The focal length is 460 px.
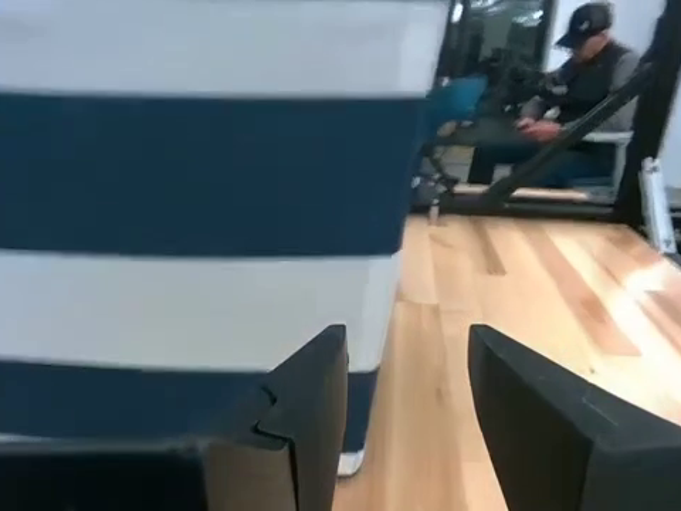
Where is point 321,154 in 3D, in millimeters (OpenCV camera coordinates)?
(-7, -36, 167)

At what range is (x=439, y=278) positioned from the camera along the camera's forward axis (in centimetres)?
52.1

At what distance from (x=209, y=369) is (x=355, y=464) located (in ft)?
0.349

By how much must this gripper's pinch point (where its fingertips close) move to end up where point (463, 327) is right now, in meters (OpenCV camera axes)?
(0.099, 0.048, 0.320)

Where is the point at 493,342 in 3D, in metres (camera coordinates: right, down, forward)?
(0.031, 0.018, 0.090)

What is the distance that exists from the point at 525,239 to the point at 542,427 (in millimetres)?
621

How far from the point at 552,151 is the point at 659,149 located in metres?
0.162

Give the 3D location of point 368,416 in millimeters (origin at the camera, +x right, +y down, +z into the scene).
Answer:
(15, 88, 249)

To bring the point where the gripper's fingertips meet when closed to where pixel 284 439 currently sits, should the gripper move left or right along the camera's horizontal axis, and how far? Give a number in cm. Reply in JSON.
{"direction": "left", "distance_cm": 2.5}

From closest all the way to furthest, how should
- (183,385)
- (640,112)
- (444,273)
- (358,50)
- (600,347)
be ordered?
(358,50) → (183,385) → (600,347) → (444,273) → (640,112)

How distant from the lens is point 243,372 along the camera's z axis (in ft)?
0.740

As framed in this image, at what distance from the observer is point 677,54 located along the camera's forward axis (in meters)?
0.612

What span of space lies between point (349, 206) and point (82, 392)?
0.172 m

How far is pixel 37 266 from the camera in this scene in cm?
19.6

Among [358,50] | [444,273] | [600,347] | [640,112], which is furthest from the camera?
[640,112]

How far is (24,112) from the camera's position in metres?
0.161

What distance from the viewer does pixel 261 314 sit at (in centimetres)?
20.6

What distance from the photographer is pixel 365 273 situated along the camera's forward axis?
0.195 meters

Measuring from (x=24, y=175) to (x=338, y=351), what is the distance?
150 millimetres

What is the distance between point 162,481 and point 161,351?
0.198 metres

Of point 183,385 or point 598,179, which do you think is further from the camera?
point 598,179

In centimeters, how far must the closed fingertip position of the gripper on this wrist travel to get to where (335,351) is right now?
2.7

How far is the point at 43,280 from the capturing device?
20.0 centimetres

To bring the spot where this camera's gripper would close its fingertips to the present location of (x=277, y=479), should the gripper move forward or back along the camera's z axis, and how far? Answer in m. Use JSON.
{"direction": "back", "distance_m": 0.057}

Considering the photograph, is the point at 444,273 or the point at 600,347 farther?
the point at 444,273

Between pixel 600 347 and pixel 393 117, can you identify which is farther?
pixel 600 347

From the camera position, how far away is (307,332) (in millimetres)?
212
